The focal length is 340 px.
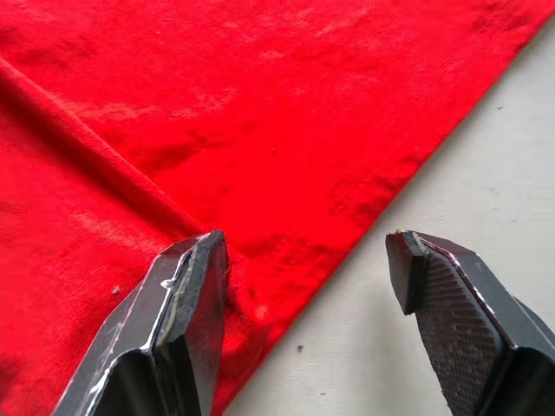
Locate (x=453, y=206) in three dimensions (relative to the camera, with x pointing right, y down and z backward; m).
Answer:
(0.067, 0.000, -0.129)

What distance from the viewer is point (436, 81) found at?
142 millimetres

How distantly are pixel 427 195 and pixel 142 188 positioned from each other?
0.330ft

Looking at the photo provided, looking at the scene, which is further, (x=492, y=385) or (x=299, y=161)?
(x=299, y=161)

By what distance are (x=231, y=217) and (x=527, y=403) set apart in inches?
3.31

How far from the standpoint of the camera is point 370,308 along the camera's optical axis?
0.374ft

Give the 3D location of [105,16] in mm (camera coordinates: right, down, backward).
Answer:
(-63, -70, -124)

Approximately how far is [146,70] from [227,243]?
0.069 metres

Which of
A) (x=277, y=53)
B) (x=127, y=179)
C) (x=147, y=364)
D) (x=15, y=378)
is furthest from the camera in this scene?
(x=277, y=53)

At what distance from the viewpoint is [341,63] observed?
135 mm

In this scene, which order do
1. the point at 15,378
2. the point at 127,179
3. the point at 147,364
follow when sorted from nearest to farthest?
the point at 147,364
the point at 15,378
the point at 127,179

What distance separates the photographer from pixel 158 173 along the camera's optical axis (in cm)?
10.9

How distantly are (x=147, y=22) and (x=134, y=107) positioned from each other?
0.121ft

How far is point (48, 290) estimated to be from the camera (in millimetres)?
91

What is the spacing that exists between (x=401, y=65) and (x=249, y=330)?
0.392ft

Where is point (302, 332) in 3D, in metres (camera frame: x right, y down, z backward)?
(0.008, 0.040, -0.108)

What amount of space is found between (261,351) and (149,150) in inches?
2.87

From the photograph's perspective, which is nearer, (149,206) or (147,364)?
(147,364)

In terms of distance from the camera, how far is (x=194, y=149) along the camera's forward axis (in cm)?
11.5

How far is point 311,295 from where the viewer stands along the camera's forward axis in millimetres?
110

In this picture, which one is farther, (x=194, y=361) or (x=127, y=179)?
(x=127, y=179)

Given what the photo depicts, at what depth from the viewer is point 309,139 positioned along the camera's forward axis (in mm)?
124

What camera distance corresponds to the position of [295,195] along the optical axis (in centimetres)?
11.7
